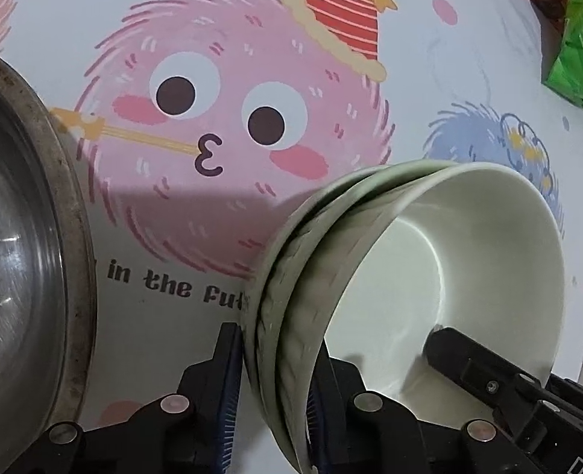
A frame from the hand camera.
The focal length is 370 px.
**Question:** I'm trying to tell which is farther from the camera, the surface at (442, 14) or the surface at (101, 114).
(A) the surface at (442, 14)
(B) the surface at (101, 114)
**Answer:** A

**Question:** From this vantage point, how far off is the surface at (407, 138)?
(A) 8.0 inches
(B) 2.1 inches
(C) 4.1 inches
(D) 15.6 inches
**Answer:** A

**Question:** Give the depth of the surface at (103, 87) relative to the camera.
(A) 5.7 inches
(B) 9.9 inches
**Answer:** A

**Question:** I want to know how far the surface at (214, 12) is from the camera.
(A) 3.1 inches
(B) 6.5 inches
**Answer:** B

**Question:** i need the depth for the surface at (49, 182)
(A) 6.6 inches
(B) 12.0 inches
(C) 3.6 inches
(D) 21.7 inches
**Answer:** C

